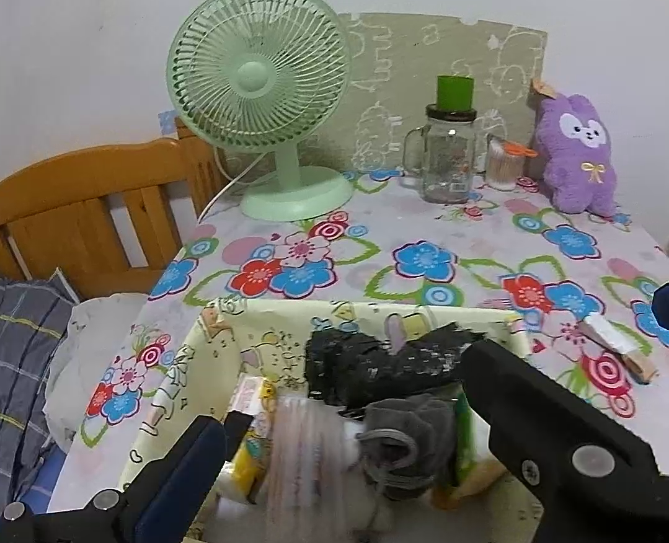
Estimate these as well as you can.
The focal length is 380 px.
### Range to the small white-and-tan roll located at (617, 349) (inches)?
About 10.7 inches

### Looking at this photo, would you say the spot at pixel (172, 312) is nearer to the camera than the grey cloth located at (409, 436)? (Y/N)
N

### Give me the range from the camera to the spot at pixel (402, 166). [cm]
About 66.7 centimeters

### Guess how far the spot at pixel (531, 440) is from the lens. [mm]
About 59 millimeters

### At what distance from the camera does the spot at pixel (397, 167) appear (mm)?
About 669 millimeters

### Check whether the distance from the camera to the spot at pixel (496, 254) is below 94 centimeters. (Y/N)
Y

